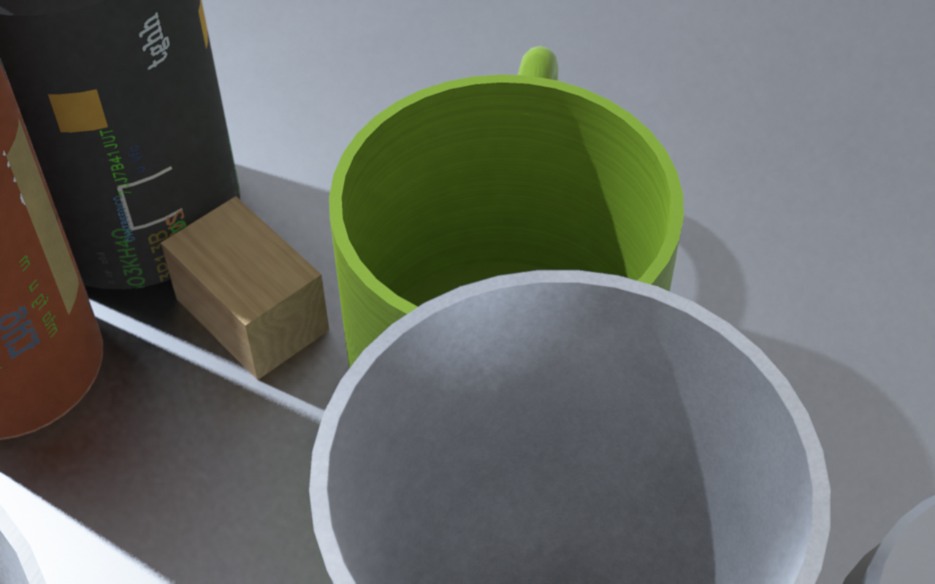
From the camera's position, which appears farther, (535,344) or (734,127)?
(734,127)

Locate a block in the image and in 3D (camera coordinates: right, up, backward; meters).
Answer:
[247, 286], at (-0.061, 0.002, -0.369)

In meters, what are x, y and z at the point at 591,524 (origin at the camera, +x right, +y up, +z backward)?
(0.029, -0.054, -0.309)

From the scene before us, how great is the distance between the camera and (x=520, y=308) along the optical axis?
261mm

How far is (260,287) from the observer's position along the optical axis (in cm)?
36.9

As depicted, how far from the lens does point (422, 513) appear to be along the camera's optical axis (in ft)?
0.943

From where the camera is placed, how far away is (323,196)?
0.425 meters

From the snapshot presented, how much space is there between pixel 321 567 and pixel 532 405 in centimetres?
9.4

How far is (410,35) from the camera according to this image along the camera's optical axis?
0.473m

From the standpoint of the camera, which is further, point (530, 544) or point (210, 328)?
point (210, 328)

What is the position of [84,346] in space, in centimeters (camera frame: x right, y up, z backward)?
(-10.5, -1.5, -36.6)

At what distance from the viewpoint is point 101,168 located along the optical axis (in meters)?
0.355

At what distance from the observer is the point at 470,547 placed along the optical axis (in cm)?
31.0

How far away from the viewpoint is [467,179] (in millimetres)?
373

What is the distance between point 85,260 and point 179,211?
0.032 m

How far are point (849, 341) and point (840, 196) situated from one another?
0.188ft

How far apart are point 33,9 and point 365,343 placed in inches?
4.36

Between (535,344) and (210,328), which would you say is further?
(210,328)
